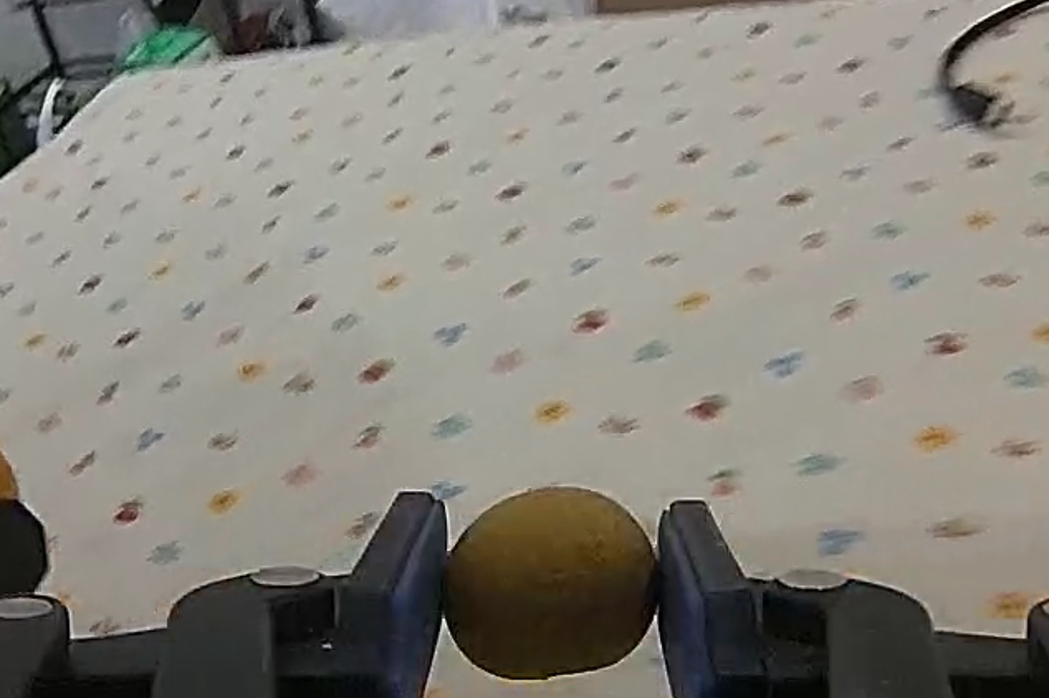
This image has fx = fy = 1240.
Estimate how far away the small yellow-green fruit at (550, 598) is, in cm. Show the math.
Real span ≈ 1.9 cm
Opposite edges: (550, 488), (550, 677)
Apparent span = 677 - 488 = 189 px
Depth = focal length · real span / apparent span = 1240 · 1.9 / 189 = 12.5 cm
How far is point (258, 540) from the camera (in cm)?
26.9
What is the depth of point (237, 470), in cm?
29.2
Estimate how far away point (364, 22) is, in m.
1.663
